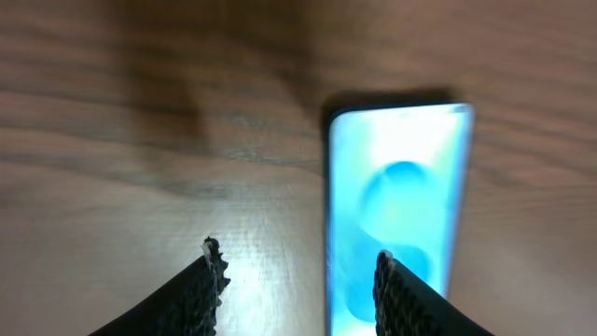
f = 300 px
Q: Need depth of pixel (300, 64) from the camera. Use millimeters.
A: about 131 millimeters
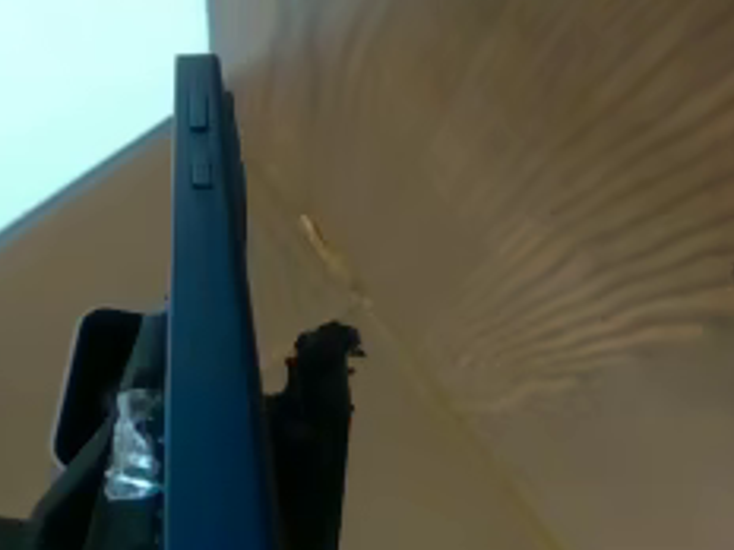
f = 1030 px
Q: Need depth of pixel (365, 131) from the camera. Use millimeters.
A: about 615 millimeters
